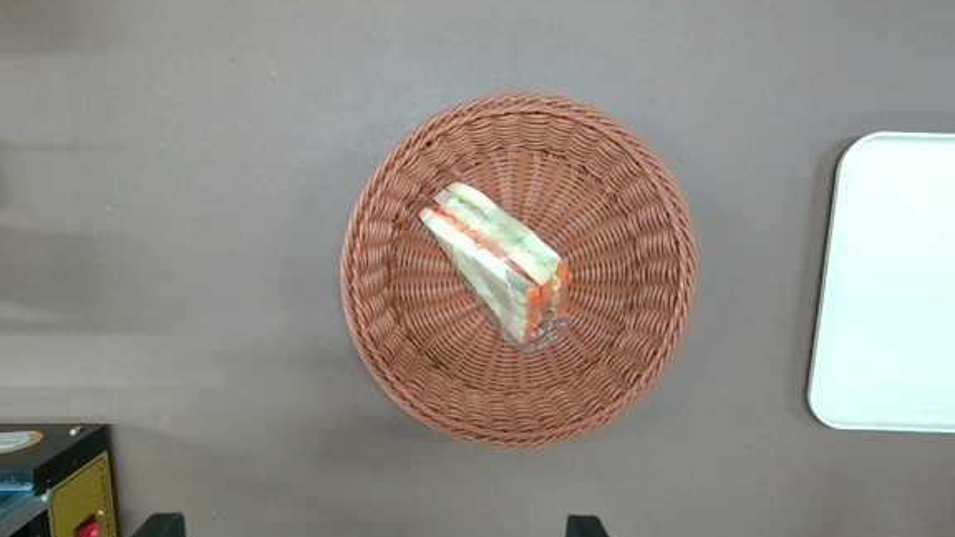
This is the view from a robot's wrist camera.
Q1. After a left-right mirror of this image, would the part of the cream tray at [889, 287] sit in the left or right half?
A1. left

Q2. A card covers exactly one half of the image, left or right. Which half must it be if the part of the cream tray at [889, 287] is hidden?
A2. right

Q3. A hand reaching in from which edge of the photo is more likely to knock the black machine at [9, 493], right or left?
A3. left

